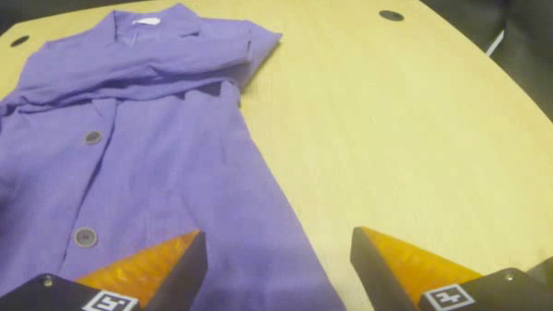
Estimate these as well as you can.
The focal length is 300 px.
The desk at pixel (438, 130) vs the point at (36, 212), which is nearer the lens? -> the point at (36, 212)
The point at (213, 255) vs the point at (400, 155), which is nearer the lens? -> the point at (213, 255)
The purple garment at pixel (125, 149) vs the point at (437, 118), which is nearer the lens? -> the purple garment at pixel (125, 149)
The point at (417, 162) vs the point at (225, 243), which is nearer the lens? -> the point at (225, 243)
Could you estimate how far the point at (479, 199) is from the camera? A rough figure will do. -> ~24cm
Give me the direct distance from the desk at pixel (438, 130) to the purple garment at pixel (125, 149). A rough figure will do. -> ~34cm
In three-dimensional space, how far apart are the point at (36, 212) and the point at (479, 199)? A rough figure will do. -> ~44cm
